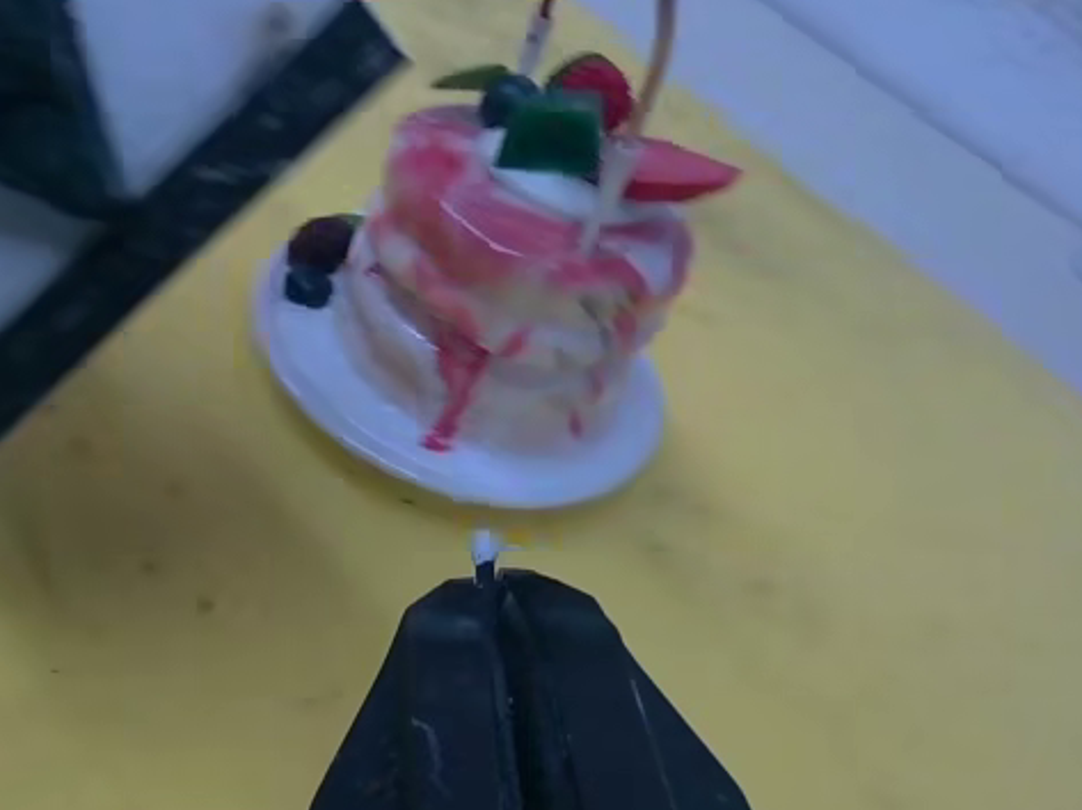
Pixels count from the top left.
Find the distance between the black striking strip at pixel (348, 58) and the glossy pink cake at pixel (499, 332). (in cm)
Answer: roughly 9.9 centimetres
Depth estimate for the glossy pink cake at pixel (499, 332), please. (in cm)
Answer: roughly 20.6 centimetres
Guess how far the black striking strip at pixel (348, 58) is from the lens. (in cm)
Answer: roughly 11.3 centimetres
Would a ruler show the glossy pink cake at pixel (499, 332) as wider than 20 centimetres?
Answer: no
